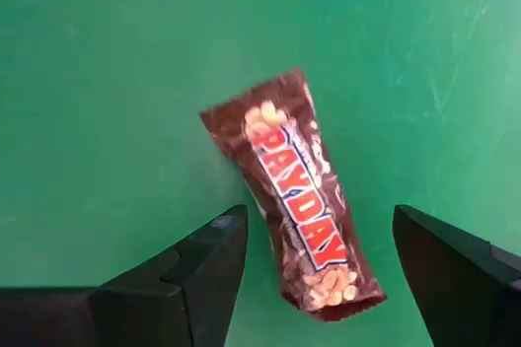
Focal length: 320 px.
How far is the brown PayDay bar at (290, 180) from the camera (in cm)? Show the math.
True size ≈ 9.1 cm
Endpoints: (248, 89), (353, 315)
Apparent size = √((353 − 248)² + (315 − 89)²) = 249 px
Depth = focal length × true size / apparent size = 320 × 9.1 / 249 = 11.7 cm
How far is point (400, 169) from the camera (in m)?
0.143
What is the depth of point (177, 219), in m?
0.126
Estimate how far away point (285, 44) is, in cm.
14.2
